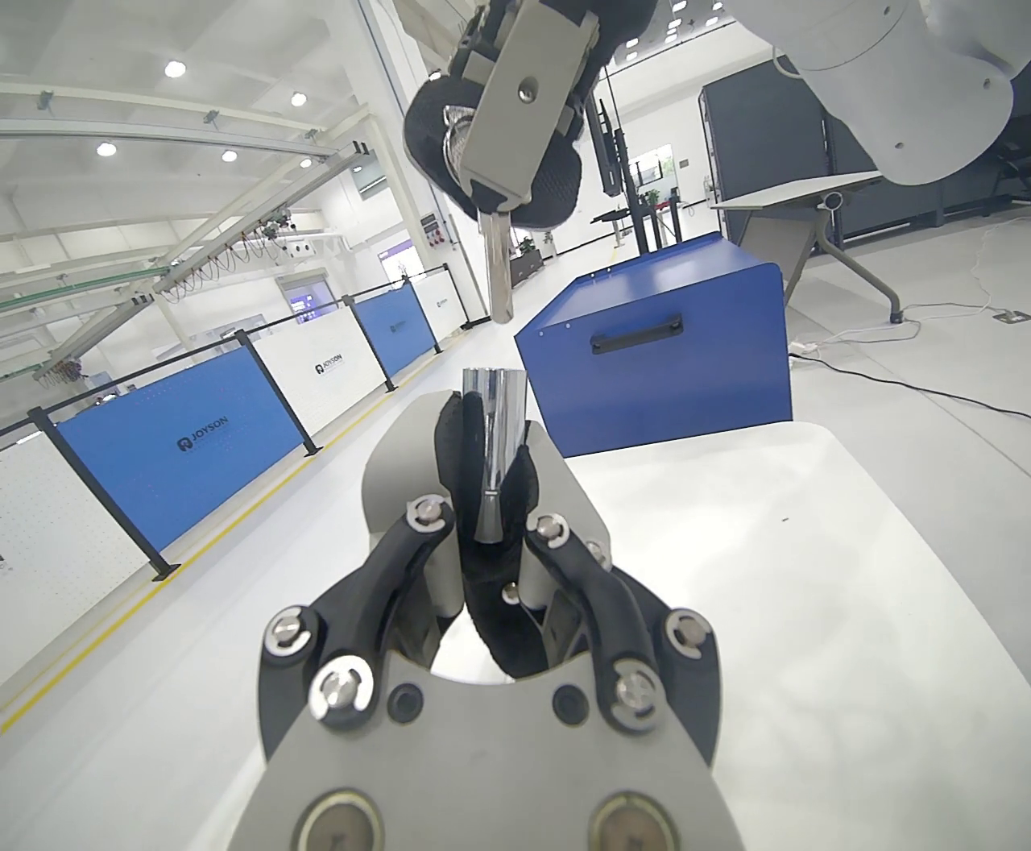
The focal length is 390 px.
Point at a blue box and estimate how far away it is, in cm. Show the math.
Location: (653, 355)
Edges: (523, 365), (785, 321)
Size in pixels = √((785 − 523)² + (365 − 321)²) = 266 px
True size ≈ 40.5 cm
Distance from the camera = focal length × true size / size in pixels = 390 × 40.5 / 266 = 59.4 cm
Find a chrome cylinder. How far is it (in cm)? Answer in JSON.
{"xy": [492, 434], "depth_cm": 10.9}
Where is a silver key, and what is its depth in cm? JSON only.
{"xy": [495, 266], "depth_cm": 12.6}
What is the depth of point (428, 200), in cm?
545.2
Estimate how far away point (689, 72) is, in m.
5.072
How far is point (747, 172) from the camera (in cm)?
312.6
